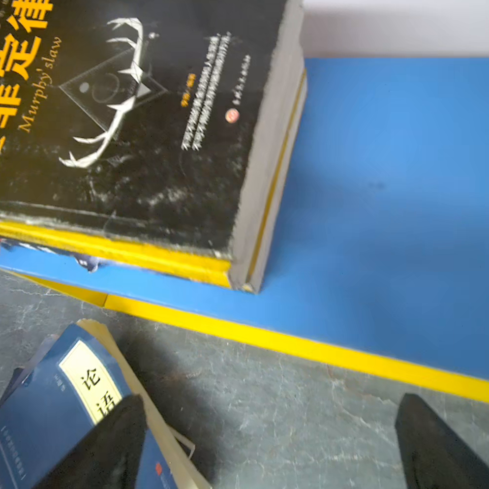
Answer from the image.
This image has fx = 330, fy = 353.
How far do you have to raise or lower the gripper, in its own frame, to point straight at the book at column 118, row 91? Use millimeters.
up by 68 mm
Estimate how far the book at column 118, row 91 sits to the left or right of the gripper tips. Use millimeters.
left by 78 mm
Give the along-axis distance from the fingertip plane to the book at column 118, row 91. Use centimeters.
12.9 cm
